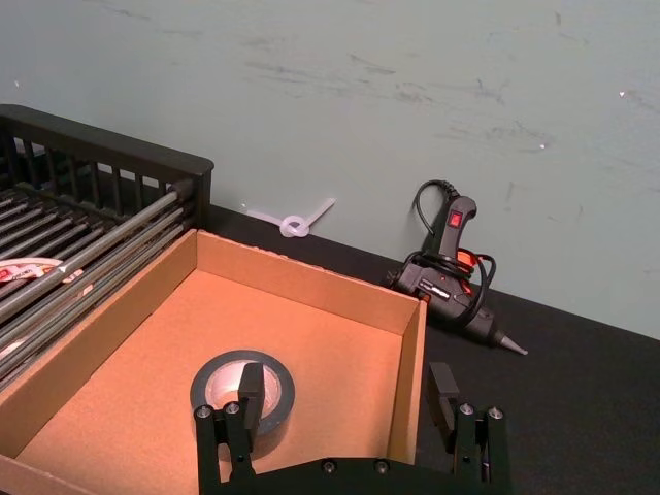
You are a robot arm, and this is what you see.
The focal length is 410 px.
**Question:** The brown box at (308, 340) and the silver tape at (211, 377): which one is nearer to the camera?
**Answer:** the silver tape

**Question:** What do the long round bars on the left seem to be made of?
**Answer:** Shiny metal

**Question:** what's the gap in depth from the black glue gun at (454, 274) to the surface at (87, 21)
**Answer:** ~0.062 m

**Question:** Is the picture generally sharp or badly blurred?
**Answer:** Generally sharp, slightly grainy

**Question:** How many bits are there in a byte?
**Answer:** Eight

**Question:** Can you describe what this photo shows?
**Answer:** An open box with a roll of tape inside sits on a black surface against a scuffed, pale wall. A black tool with a wrapped cord is to the right, and a dark rack with metal bars is to the left. Black gripper fingers reach in from the bottom edge.

